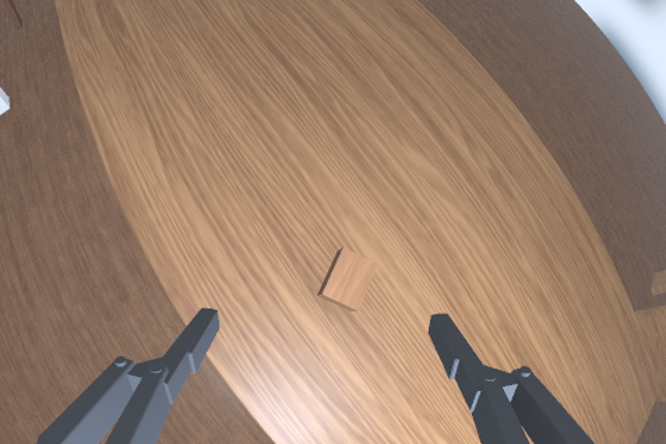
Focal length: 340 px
Lateral offset, tool tip to the block @ (348, 279)? Answer in a sentence.
It comes to 0.025m right.
How much lateral travel brings the tool tip in line with the point at (503, 344)? Tell me briefly.
0.259m right, more or less.
left/right + up/down from the tool axis to the point at (175, 161)
Tell me briefly.
Roughly 0.191m left and 0.054m up.
Is the point at (246, 185) positioned less than 0.2m from the arm's fingertips?
no
Report the distance the point at (175, 161) lies ahead of the fingertips along the gripper's heading. Tell me briefly.
Something like 0.262m.
I'd like to know the vertical offset, gripper frame, from my fingers' line to the point at (503, 344). Answer in a sentence.
Offset is 0.202m down.
How far does the hand need to go straight ahead to be even with the block @ (348, 279)? Tell me briefly.
Something like 0.213m.
